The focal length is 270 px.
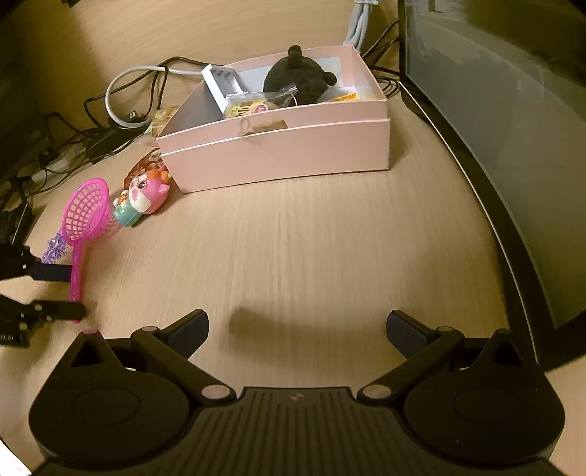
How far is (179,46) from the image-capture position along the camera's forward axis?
0.307 m

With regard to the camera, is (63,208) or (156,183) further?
(63,208)

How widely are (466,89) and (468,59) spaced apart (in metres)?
0.026

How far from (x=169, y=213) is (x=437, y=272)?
23.6cm

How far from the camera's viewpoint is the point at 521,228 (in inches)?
4.85

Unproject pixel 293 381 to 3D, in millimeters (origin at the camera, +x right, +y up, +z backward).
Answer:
(-2, -73, -144)

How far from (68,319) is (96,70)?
435mm

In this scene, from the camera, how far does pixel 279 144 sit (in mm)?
210

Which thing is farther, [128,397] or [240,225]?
[240,225]

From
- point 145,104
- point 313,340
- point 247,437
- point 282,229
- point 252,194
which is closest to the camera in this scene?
point 247,437

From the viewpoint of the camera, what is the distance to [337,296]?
0.170m

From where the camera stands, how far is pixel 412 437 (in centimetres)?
4.3

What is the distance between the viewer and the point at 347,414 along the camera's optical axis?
0.167 feet

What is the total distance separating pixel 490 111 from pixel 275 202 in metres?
0.183

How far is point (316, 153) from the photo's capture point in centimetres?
21.7

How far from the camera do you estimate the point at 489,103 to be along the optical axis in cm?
13.1

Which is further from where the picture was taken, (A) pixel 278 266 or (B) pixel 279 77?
(B) pixel 279 77

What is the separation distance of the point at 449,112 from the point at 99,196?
1.166ft

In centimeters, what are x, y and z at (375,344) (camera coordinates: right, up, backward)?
(4.6, -5.4, -14.8)

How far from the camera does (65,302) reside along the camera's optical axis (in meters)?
0.166

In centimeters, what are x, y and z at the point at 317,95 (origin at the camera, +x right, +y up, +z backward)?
(2.2, 17.3, -26.7)

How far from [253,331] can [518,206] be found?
182mm

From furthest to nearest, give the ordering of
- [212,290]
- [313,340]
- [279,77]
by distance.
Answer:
1. [279,77]
2. [212,290]
3. [313,340]
